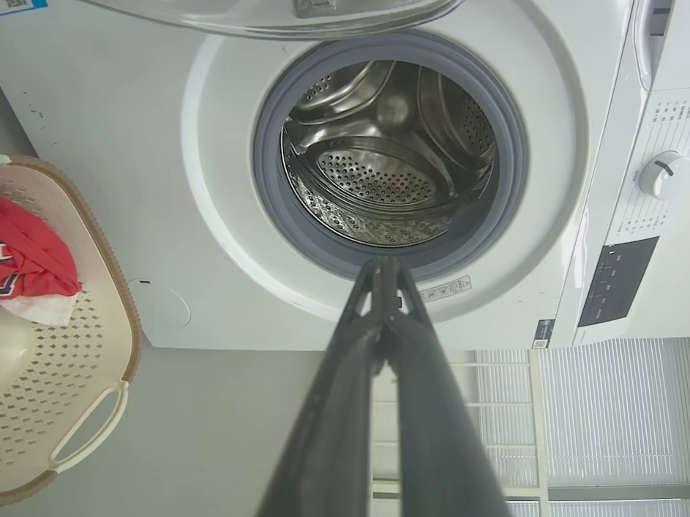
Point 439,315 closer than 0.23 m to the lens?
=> No
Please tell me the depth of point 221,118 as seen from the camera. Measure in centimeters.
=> 44.3
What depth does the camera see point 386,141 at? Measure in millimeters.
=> 805
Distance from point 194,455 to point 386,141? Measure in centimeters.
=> 83.3
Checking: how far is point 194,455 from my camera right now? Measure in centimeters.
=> 85.7
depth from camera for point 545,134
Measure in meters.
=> 0.383
